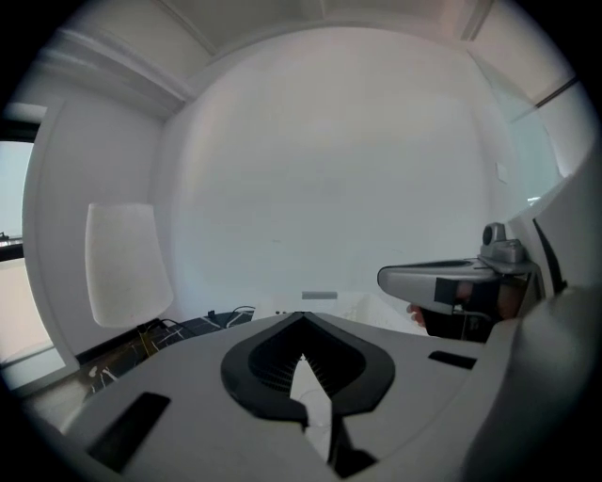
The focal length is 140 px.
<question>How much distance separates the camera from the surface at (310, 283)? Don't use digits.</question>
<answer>fifty-three centimetres</answer>
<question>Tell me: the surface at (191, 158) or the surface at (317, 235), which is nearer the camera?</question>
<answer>the surface at (317, 235)</answer>
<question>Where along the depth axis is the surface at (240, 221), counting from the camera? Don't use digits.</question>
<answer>fifty-nine centimetres</answer>
